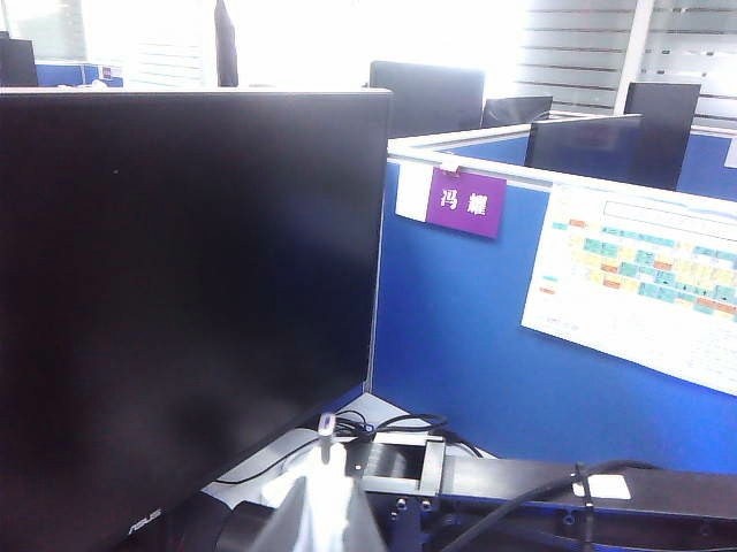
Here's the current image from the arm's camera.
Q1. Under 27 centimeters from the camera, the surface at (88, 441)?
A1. Nope.

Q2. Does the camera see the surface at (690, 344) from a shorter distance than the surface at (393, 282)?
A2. Yep.

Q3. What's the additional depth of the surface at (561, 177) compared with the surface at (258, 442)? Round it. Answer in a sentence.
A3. It's 14 centimeters farther away.

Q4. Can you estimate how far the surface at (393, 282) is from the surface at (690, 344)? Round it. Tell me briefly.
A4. Just about 44 centimeters.

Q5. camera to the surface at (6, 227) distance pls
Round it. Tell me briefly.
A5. About 30 centimeters.

